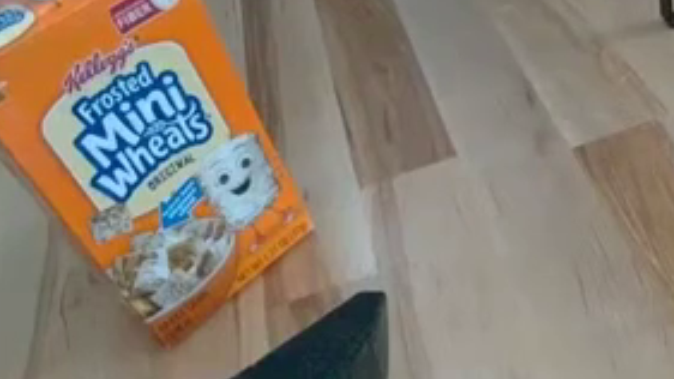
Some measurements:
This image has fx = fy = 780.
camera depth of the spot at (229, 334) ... 29.6 cm
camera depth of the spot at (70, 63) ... 24.4 cm
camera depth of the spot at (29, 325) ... 33.7 cm
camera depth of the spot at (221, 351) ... 29.2 cm
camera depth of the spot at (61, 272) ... 35.6 cm
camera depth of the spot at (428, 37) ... 40.6 cm
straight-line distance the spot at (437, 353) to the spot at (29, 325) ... 17.3 cm
